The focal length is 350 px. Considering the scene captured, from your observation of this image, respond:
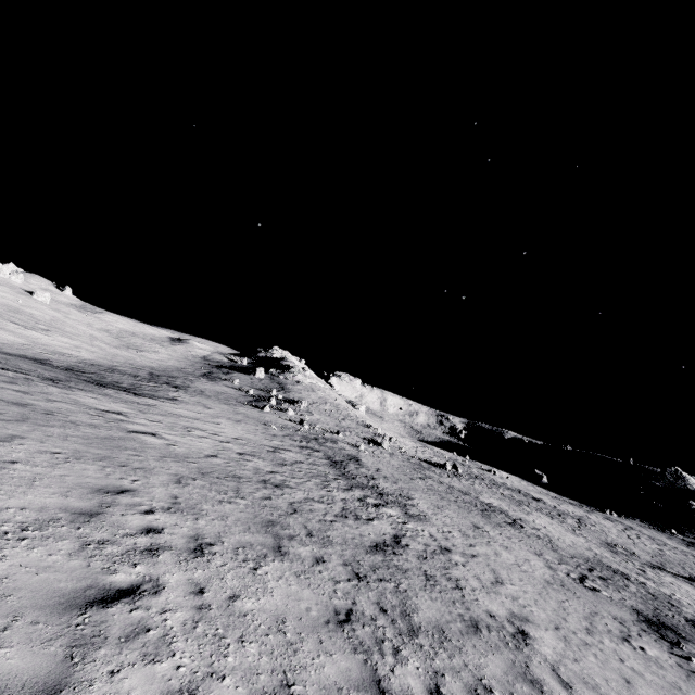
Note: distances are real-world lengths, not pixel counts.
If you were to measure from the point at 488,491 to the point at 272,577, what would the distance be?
47734mm

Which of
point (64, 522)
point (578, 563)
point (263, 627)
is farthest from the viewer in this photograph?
point (578, 563)

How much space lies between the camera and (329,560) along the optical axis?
9180 mm

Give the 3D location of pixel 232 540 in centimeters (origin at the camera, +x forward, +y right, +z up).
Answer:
(805, -265, -446)

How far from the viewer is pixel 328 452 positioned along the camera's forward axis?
33.0 m

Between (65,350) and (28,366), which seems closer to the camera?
(28,366)

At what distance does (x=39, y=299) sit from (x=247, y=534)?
9753cm

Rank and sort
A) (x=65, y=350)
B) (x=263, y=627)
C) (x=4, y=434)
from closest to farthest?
1. (x=263, y=627)
2. (x=4, y=434)
3. (x=65, y=350)

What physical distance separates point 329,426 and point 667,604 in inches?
1841

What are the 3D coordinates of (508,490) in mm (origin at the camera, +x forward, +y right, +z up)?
(57688, 26771, -23706)

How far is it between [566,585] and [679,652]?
3934 mm

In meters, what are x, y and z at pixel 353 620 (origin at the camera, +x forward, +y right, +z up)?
(6.71, 0.12, -5.27)

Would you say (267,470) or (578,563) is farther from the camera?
(578,563)

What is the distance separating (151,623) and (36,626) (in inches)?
49.1

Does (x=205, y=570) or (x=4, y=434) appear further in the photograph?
(x=4, y=434)

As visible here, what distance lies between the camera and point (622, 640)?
38.1 feet

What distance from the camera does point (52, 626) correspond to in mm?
3926

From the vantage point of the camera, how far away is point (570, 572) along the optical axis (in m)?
18.5

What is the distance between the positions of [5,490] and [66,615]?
3.55m

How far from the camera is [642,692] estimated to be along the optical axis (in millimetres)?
8383

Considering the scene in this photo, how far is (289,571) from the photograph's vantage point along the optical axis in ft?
25.1

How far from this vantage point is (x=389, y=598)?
27.1 ft

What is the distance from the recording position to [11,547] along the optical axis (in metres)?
4.90
